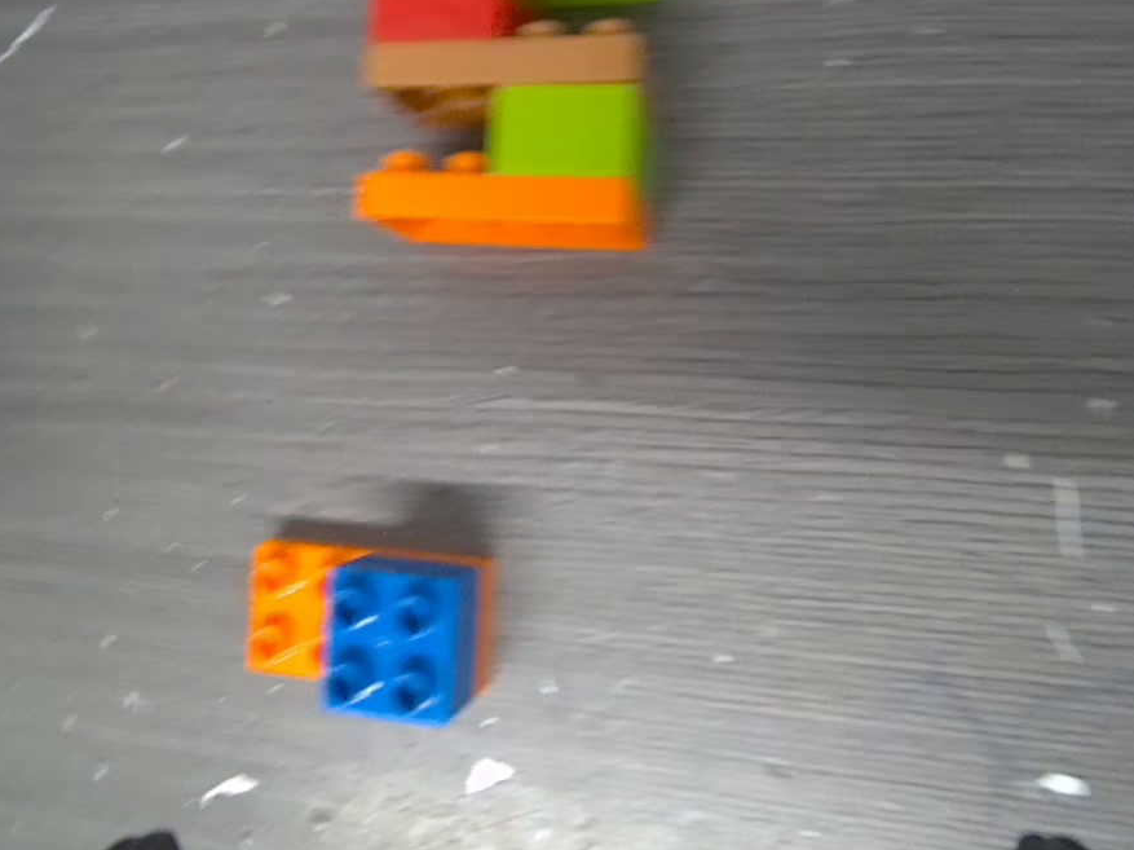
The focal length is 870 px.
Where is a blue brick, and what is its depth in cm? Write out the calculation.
Pixel: (402, 606)
Edge pixels: (328, 636), (473, 645)
Size in pixels = sqrt((473 - 328)^2 + (645 - 636)^2) = 145 px
Actual size ≈ 3.4 cm
Distance = focal length * actual size / size in pixels = 870 * 3.4 / 145 = 20.4 cm
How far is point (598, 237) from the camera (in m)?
0.208
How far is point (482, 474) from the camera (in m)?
0.227
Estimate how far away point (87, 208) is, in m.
0.254
